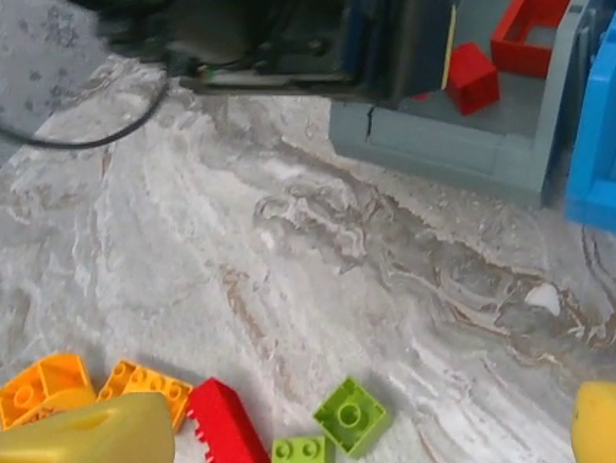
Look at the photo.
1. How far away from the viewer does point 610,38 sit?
About 27.8 centimetres.
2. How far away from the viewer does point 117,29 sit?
About 16.7 centimetres.
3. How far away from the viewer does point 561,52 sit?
About 28.4 centimetres.
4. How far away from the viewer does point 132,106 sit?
About 57.2 centimetres.
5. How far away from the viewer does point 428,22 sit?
About 20.1 centimetres.
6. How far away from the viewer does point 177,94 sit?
About 55.7 centimetres.
